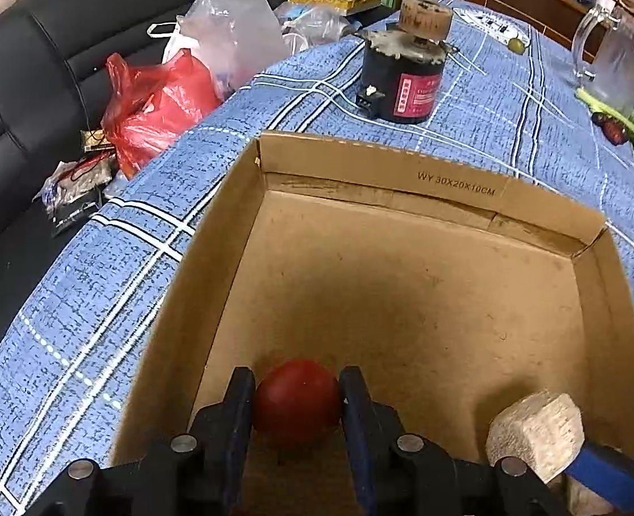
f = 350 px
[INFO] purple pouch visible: No
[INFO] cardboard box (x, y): (x=426, y=279)
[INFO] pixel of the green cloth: No green cloth visible
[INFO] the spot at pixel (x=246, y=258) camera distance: 0.162m
